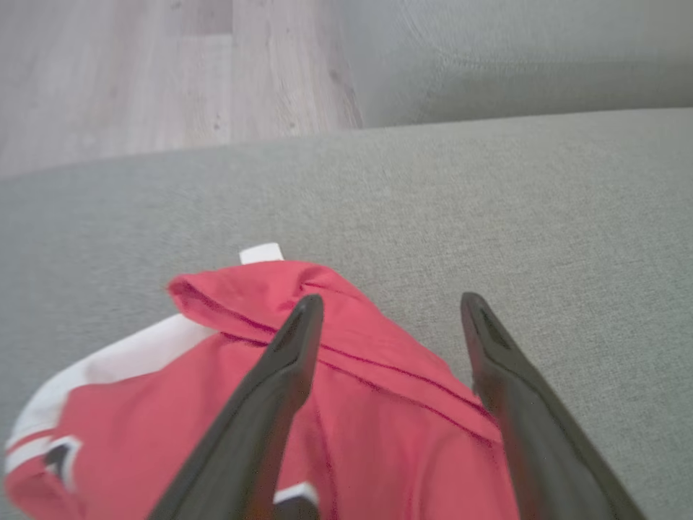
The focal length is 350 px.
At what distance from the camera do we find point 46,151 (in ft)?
2.69

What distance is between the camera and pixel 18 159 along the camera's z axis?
2.659 feet

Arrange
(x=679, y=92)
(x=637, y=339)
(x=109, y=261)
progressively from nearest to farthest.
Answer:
(x=637, y=339) < (x=109, y=261) < (x=679, y=92)

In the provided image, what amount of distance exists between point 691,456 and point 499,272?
15.5 centimetres

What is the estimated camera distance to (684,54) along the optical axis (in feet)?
1.45

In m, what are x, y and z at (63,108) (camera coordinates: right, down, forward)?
(-0.652, -0.349, 0.880)

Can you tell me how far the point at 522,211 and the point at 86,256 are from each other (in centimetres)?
31.0

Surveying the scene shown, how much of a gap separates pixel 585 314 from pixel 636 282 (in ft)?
0.17

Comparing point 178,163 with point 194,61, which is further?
point 194,61

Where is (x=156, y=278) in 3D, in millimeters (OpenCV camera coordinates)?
(-123, 12, 243)

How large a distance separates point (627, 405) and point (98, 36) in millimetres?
1361

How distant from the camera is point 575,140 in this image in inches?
11.72

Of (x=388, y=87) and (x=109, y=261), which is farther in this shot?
(x=388, y=87)

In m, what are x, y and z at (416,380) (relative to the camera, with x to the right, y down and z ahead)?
(0.030, 0.051, 0.144)

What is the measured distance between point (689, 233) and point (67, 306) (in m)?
0.45

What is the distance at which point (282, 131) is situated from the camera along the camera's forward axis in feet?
2.74

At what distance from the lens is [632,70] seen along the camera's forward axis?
1.432ft

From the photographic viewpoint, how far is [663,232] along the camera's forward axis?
0.800 ft

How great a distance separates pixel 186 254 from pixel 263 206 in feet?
0.20

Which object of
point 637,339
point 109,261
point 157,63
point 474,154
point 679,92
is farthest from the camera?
point 157,63

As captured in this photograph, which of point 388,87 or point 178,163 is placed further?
point 388,87

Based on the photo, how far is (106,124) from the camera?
2.801ft

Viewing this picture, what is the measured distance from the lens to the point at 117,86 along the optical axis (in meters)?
0.91
